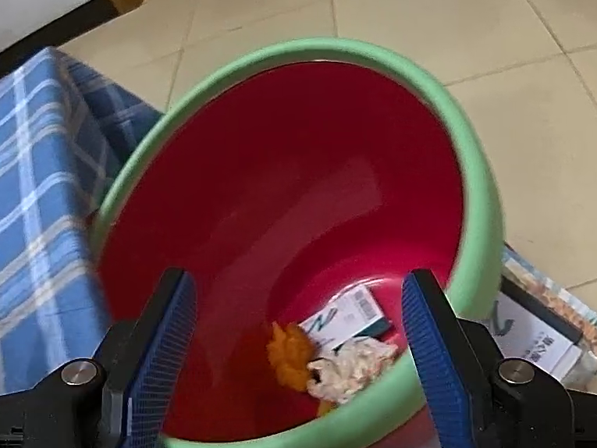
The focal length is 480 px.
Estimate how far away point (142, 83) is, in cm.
146.1
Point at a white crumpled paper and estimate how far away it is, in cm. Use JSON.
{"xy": [353, 366], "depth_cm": 35.9}
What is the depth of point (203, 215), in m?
0.358
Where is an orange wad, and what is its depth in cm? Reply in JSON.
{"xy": [289, 350], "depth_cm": 39.5}
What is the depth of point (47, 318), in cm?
20.5
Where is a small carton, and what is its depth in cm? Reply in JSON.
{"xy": [353, 311], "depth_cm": 41.6}
